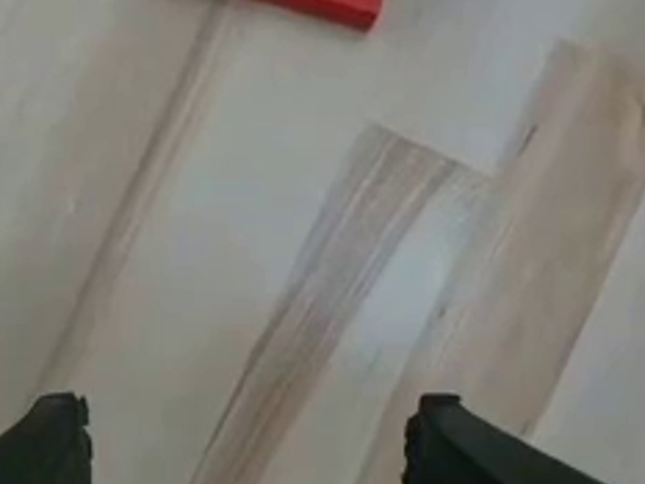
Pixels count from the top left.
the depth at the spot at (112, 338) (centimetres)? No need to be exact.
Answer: Estimated at 27cm.
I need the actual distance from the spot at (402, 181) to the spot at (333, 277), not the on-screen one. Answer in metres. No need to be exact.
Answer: About 0.04m apart.
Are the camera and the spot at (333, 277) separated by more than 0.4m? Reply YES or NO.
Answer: NO
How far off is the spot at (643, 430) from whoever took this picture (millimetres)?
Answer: It's about 286mm away.
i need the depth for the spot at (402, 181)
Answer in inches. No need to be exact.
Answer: I'd estimate 11in.
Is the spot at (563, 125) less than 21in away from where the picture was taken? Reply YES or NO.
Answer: YES
